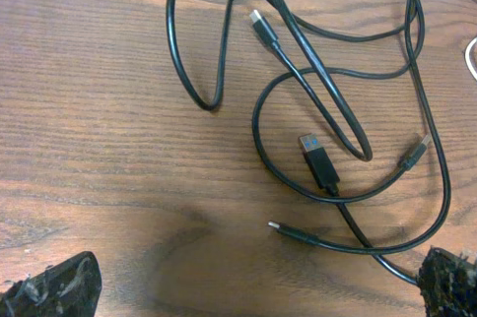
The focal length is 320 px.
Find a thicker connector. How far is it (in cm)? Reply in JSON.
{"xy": [262, 27], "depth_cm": 24.3}
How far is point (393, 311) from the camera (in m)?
0.197
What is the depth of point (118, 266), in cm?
17.5
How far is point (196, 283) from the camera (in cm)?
18.0
